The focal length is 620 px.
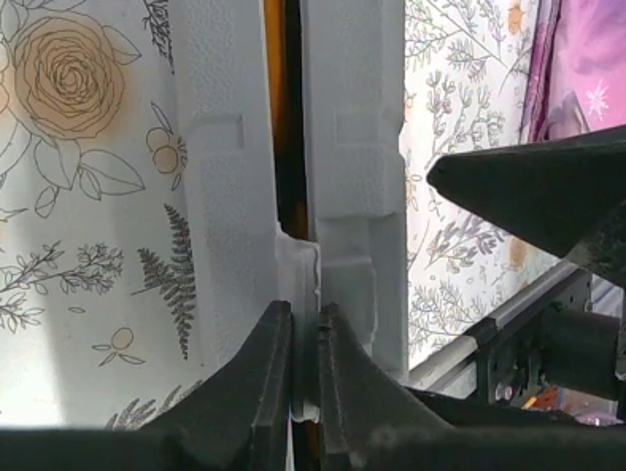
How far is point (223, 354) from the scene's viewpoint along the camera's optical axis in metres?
0.154

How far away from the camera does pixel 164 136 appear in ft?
0.738

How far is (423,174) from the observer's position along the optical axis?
353 mm

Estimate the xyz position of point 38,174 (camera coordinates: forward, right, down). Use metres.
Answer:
(0.193, -0.086, -0.019)

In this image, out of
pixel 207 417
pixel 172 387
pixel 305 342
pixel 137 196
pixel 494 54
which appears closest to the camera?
pixel 207 417

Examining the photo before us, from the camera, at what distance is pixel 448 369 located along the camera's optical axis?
401 millimetres

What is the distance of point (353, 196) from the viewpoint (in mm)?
145

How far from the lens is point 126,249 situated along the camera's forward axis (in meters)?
0.218

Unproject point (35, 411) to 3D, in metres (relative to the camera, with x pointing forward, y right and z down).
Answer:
(0.200, -0.090, 0.057)

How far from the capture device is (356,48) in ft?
0.454

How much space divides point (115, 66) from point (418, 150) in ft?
0.614

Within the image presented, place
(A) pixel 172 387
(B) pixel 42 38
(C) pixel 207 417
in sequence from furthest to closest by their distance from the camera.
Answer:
(A) pixel 172 387
(B) pixel 42 38
(C) pixel 207 417

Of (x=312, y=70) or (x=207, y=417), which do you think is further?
(x=312, y=70)

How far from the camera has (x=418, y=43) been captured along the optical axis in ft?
1.104

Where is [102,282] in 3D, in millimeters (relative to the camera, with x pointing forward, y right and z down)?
(213, -72, 16)

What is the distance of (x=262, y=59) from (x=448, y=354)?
300mm

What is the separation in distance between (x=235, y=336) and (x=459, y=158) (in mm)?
94

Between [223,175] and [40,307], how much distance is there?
0.297 feet

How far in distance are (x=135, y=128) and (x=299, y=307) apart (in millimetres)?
110

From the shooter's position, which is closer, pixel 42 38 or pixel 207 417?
pixel 207 417

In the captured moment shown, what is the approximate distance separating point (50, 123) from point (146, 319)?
77 millimetres

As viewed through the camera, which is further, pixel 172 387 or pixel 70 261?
pixel 172 387

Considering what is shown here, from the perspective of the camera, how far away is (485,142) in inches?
15.85
